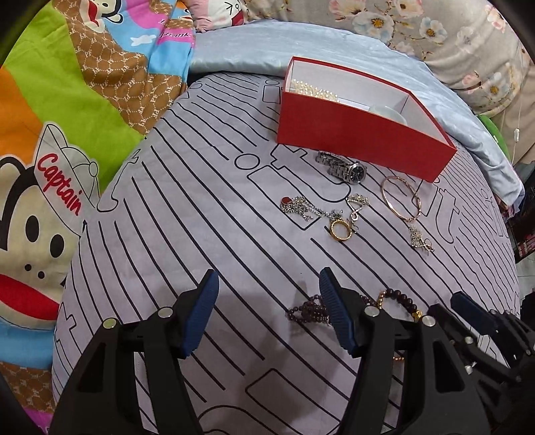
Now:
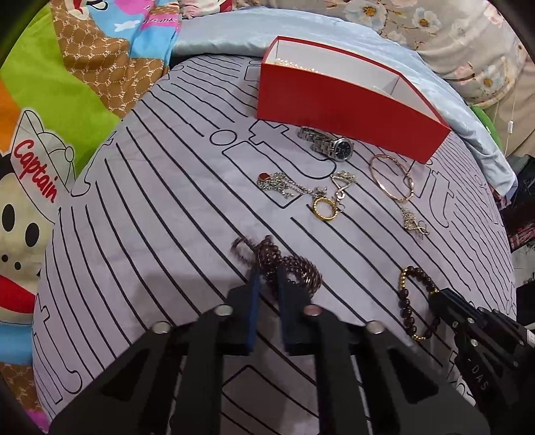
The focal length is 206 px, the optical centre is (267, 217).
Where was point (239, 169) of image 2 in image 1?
[264, 193]
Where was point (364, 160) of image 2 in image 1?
[376, 182]
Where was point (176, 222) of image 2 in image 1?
[207, 241]
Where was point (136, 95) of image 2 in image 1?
[155, 111]
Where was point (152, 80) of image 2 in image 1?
[171, 97]
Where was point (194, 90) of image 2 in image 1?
[215, 111]
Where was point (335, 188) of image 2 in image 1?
[349, 210]
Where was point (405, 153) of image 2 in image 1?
[413, 173]
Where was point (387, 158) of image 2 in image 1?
[397, 179]
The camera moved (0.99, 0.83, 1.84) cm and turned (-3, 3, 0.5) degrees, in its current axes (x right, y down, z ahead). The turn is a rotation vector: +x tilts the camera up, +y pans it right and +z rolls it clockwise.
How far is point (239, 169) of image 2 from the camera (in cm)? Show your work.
Match in image 1: (264, 193)
Lens distortion: small
With the camera's turn undone = (264, 193) rotated by (3, -3, -0.5) degrees = (253, 182)
Disparity in x = 253 − 239 = 14 px
Pixels from centre = 253 − 267 = -14 px
Depth = (focal length × move right − pixels from centre × move ahead) ÷ disparity = (206 × 0.99 − (-14) × 1.84) ÷ 14 = (203.94 − (-25.76)) ÷ 14 = 229.7 ÷ 14 = 16.4 cm
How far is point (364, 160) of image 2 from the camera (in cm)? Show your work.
Match in image 1: (376, 182)
Lens distortion: too large to triangulate
Estimated depth ≈ 19.4 cm
